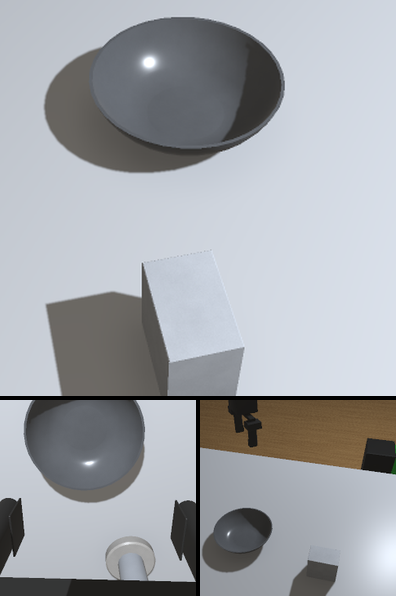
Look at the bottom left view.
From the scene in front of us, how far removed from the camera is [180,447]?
456mm

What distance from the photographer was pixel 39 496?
0.488 m

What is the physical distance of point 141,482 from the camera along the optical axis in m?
0.482

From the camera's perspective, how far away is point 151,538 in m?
0.534

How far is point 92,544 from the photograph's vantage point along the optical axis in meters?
0.536

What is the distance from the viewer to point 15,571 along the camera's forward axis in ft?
1.839

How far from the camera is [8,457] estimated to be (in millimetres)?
454

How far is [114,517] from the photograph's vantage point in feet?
1.676
